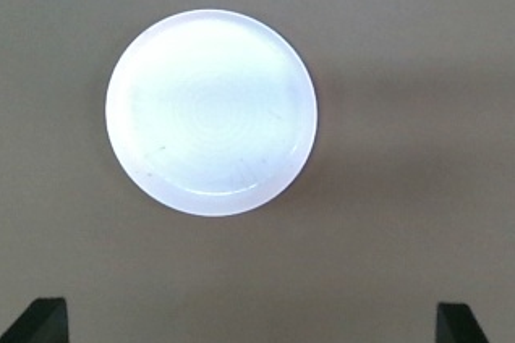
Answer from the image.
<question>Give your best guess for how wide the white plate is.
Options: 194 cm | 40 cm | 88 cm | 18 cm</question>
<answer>18 cm</answer>
